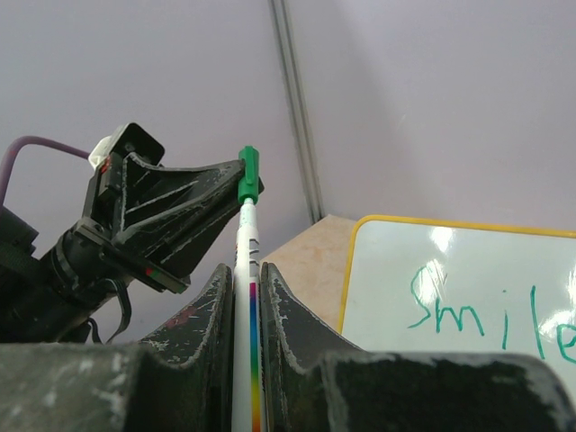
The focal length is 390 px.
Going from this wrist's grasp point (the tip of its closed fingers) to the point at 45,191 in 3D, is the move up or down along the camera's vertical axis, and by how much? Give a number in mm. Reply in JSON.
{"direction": "up", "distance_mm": 61}

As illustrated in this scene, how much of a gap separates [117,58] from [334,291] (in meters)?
0.559

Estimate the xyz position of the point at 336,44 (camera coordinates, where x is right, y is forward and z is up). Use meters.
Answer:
(0.096, 0.793, 0.346)

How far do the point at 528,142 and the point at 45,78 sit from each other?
2.469 ft

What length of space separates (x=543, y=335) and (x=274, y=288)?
12.79 inches

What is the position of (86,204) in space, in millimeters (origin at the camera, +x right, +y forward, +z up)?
(-132, 245, 7)

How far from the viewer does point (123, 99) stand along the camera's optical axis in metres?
0.651

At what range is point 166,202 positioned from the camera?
236 millimetres

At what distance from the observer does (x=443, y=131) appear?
0.718 m

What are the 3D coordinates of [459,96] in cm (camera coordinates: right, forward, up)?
(28.7, 67.3, 20.1)

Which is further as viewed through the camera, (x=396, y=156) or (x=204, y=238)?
(x=396, y=156)

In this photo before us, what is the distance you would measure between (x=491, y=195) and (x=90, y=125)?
0.699 m

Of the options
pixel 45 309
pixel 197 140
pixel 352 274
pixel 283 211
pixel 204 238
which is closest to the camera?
pixel 204 238

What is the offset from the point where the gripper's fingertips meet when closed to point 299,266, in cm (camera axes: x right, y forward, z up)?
(3.7, 67.7, -8.6)

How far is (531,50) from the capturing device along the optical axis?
0.577 meters

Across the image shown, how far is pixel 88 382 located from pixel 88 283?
25.6 centimetres

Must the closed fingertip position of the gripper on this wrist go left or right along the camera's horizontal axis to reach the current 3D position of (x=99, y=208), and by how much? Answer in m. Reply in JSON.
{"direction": "left", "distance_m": 0.110}

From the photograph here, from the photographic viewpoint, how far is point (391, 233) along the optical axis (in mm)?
420

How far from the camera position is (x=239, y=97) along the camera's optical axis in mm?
819

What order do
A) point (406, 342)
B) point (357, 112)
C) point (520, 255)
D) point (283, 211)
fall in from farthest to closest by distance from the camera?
point (283, 211), point (357, 112), point (406, 342), point (520, 255)

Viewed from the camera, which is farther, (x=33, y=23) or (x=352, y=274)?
(x=33, y=23)

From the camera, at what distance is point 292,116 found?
929 mm

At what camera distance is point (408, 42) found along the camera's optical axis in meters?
0.694

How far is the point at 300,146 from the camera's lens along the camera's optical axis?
0.956 metres

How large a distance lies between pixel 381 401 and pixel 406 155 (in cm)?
80.4

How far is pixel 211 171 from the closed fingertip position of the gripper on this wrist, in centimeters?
10.2

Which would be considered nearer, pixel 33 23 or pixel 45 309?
pixel 45 309
